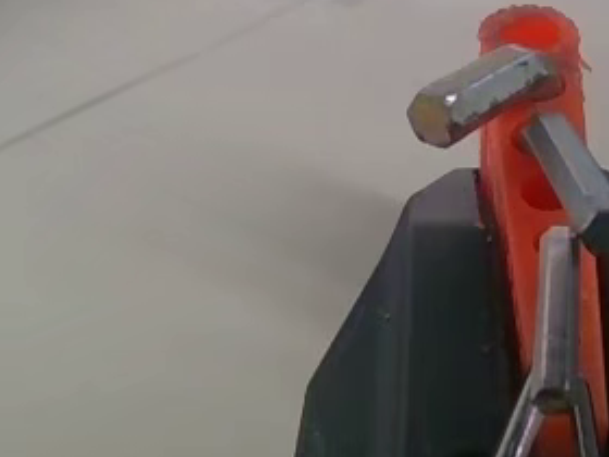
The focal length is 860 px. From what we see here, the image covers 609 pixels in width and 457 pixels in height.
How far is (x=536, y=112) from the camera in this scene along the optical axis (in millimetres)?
74

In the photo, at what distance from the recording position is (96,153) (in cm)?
31.4

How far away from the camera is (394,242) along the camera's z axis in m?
0.08

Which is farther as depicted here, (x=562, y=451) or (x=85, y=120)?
(x=85, y=120)

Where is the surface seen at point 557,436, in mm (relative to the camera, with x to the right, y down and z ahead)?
(19, 15, 63)

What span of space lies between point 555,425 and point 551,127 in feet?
0.08

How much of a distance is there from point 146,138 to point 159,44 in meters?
0.09

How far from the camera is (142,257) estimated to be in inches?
10.43

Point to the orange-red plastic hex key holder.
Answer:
(536, 231)

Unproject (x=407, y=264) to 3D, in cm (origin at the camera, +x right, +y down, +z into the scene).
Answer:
(0.9, 0.3, 7.4)

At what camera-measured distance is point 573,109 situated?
0.07 m

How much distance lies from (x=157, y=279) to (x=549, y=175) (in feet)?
0.65

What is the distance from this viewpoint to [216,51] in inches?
15.89

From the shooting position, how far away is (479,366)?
0.209ft

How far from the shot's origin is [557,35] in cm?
7.8
